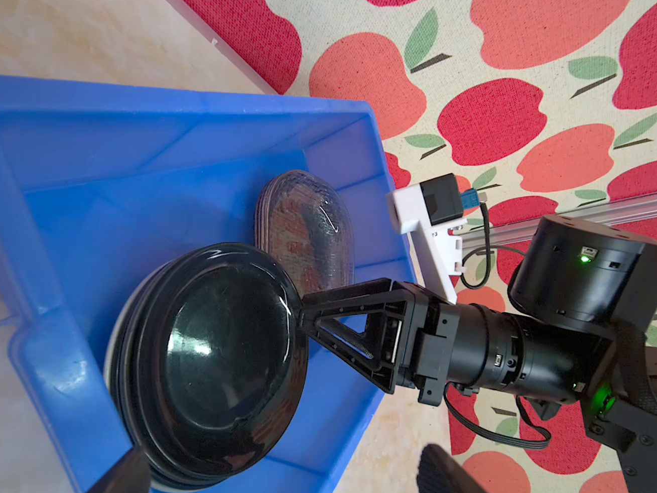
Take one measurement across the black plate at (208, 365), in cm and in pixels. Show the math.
Physical size ≈ 13.6 cm
Edge pixels: (166, 265), (260, 458)
Size in the image = √((260 − 166)² + (458 − 265)²) = 215 px
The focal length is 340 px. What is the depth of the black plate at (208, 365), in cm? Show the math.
Depth = focal length × physical size / size in the image = 340 × 13.6 / 215 = 21.5 cm
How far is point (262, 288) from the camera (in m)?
0.252
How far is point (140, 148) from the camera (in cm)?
19.5
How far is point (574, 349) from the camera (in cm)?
23.5
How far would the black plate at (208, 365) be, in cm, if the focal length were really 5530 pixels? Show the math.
Depth = focal length × physical size / size in the image = 5530 × 13.6 / 215 = 349.8 cm
